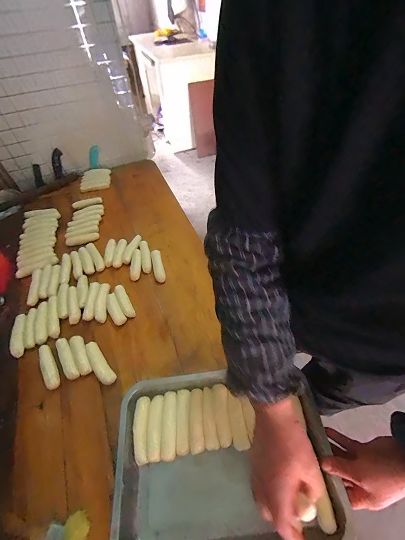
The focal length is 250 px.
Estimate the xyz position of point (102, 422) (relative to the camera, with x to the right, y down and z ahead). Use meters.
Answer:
(-0.229, 0.348, 0.574)

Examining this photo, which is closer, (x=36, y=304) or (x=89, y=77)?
(x=36, y=304)

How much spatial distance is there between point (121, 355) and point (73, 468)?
0.226 metres

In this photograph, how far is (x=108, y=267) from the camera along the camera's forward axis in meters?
0.736

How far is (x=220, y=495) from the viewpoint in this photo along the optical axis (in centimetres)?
41.7

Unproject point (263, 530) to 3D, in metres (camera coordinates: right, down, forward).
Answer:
(0.088, 0.376, 0.363)

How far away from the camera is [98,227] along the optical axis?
856 millimetres

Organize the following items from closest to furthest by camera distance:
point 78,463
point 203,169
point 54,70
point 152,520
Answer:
1. point 152,520
2. point 78,463
3. point 54,70
4. point 203,169

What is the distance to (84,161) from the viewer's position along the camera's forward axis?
3.570ft

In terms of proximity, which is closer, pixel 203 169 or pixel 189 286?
pixel 189 286

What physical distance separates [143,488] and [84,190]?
961 millimetres

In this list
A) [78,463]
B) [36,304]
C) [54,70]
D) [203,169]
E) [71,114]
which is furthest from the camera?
[203,169]

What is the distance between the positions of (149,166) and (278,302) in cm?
99.6

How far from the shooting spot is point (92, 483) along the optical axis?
19.55 inches

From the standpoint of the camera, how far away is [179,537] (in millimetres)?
379

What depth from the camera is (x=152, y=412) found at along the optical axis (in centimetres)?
47.5

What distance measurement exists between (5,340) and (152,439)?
1.443 ft

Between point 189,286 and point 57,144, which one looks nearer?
point 189,286

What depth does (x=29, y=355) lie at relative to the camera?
0.583 m

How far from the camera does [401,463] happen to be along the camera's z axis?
1.017 ft

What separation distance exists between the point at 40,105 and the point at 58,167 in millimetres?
221

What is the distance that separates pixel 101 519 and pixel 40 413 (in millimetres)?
233

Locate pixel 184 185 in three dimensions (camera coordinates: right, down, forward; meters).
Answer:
(-0.160, -0.769, 2.282)
